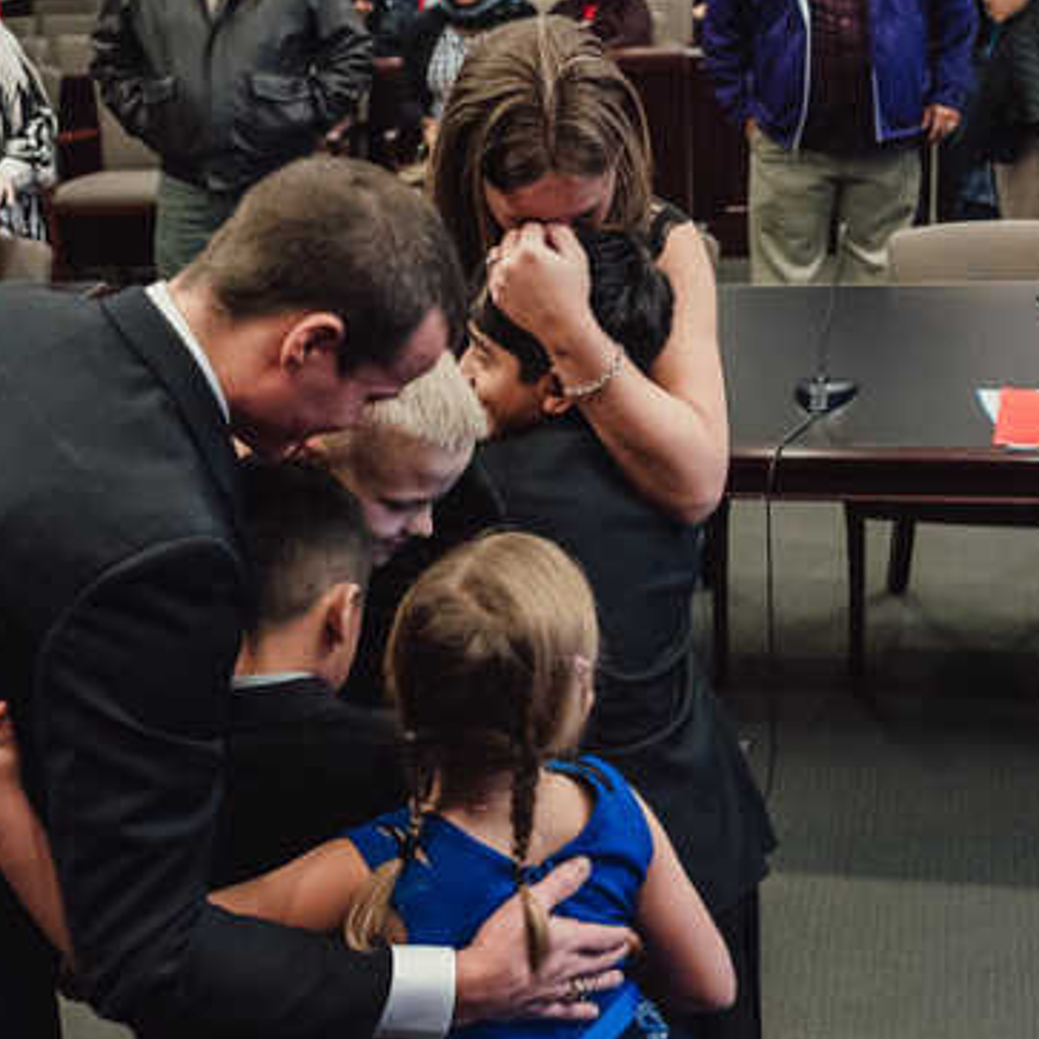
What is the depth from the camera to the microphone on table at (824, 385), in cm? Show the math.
Edges: (842, 206), (800, 409)
Actual size across the line of sight ≈ 32.1 cm
Size in pixels = sqrt((842 - 800)^2 + (409 - 206)^2) = 207 px
Focal length ≈ 1720 px
Depth = focal length * actual size / size in pixels = 1720 * 32.1 / 207 = 266.7 cm
